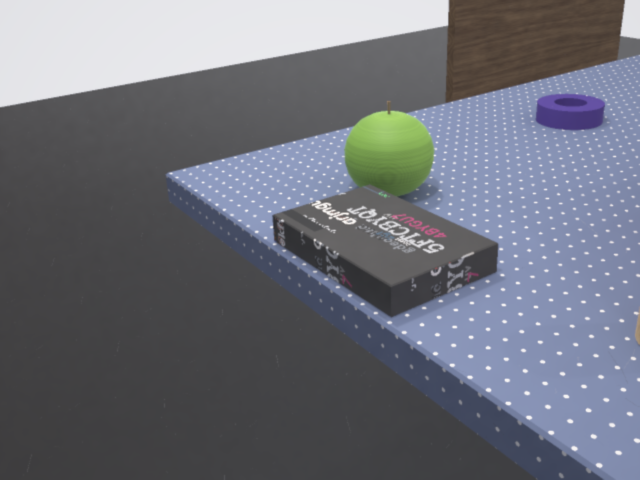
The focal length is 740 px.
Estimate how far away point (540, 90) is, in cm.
86.1
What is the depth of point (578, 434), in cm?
33.6
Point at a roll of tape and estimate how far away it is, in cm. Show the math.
Pixel: (570, 117)
Edges: (536, 112), (603, 112)
Size in pixels = 603 − 536 = 67 px
Actual size ≈ 6.3 cm
Distance from the camera = focal length × actual size / size in pixels = 740 × 6.3 / 67 = 69.6 cm
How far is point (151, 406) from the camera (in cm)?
181.9
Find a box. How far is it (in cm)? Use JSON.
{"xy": [385, 247], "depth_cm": 46.6}
